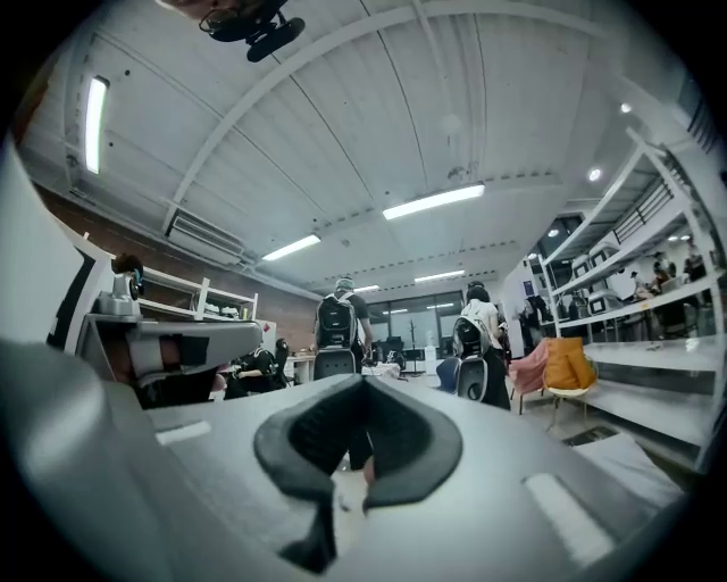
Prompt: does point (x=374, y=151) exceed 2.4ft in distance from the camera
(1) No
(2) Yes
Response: 2

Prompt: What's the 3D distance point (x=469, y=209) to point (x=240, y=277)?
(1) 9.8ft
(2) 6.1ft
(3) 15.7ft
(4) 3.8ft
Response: 3

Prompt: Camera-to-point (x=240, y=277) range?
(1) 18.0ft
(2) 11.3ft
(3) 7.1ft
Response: 2

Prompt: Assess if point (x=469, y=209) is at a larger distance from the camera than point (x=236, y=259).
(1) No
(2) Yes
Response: 1

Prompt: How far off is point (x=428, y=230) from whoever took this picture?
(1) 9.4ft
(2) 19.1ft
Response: 1

